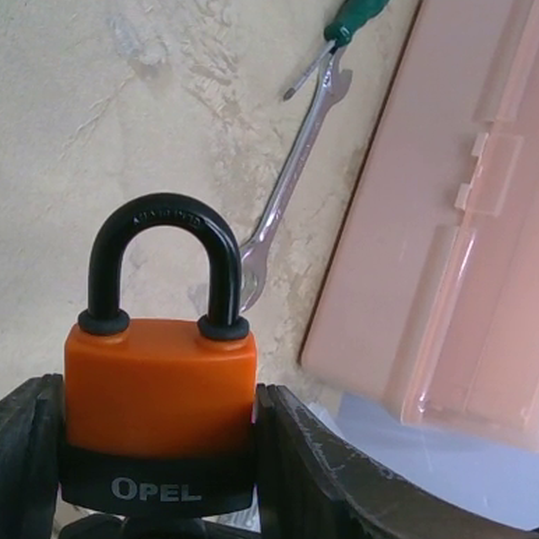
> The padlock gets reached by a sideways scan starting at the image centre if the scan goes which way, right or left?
Left.
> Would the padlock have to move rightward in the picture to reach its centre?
Yes.
